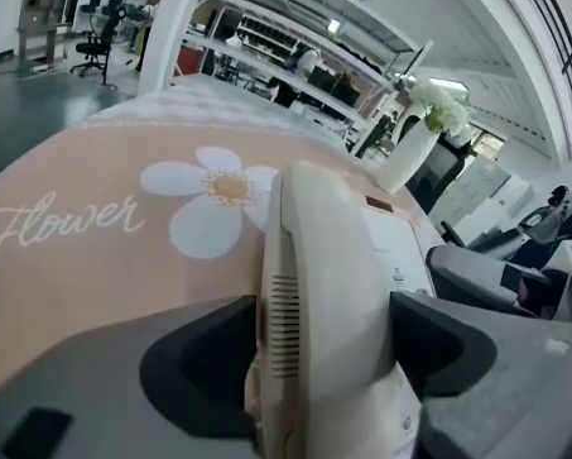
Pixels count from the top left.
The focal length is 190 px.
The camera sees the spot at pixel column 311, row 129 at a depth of 1.8 m.
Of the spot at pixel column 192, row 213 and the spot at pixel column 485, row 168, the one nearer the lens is the spot at pixel column 192, row 213.
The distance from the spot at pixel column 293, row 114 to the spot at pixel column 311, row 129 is 0.4 m.
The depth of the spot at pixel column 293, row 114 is 2.0 m.
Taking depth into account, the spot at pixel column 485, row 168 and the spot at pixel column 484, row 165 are 0.1 m apart.
